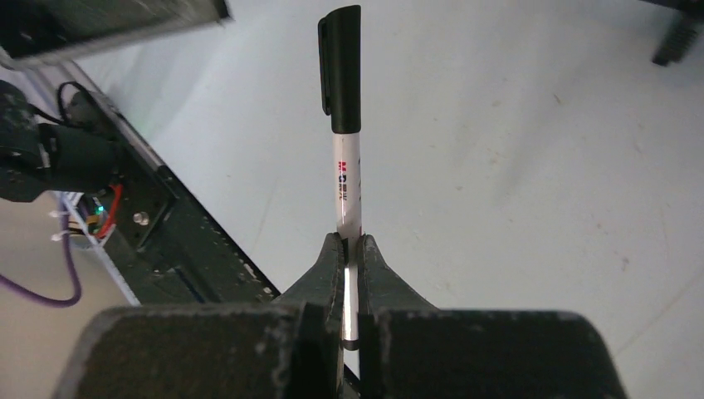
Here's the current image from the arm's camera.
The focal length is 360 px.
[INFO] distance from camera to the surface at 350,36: 12 centimetres
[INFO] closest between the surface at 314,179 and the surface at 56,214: the surface at 314,179
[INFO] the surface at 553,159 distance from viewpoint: 23 centimetres
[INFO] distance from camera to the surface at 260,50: 32 centimetres
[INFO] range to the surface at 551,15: 24 centimetres
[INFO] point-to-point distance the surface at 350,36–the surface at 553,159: 17 centimetres
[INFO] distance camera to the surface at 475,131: 25 centimetres
